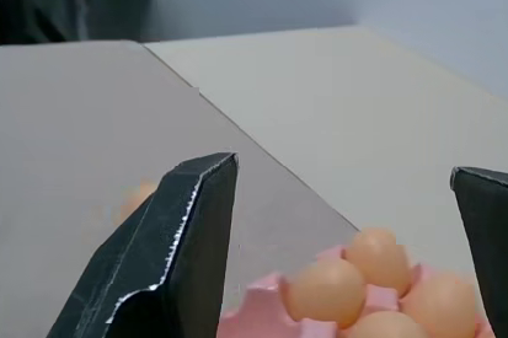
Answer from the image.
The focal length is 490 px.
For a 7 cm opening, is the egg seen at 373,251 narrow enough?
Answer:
yes
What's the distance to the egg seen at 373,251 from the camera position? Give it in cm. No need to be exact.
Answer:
27 cm
